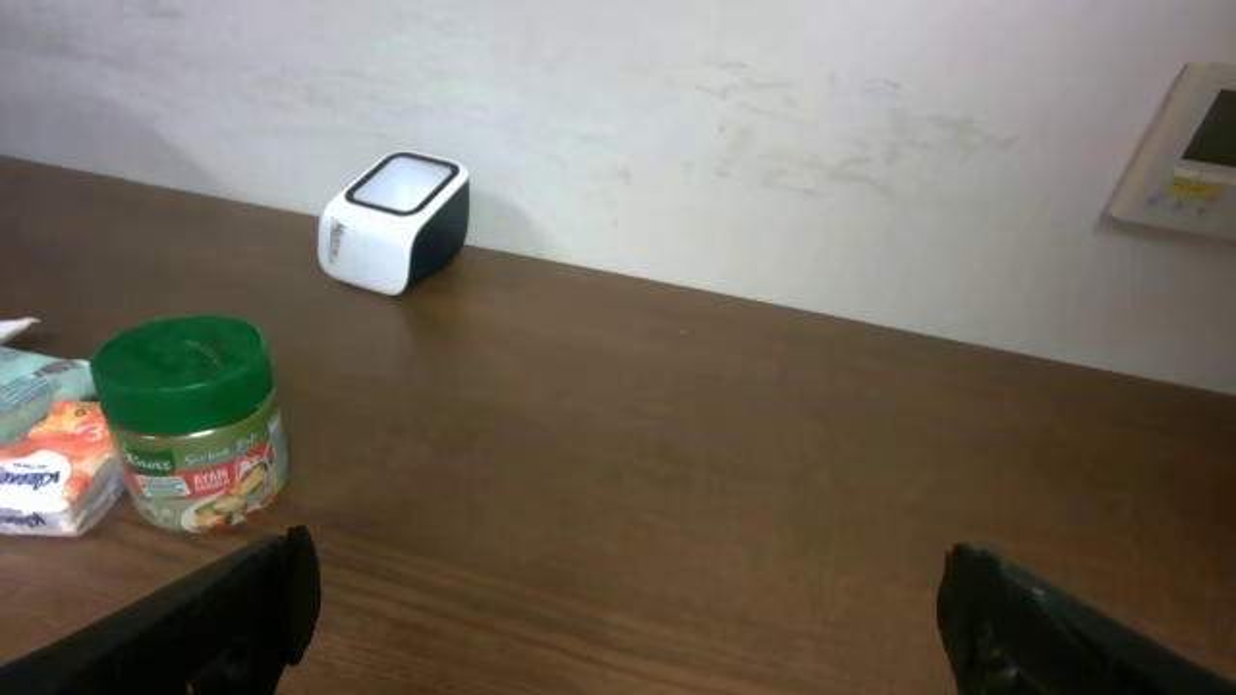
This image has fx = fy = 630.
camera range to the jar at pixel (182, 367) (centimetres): 26.7
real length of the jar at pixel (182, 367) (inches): 3.9
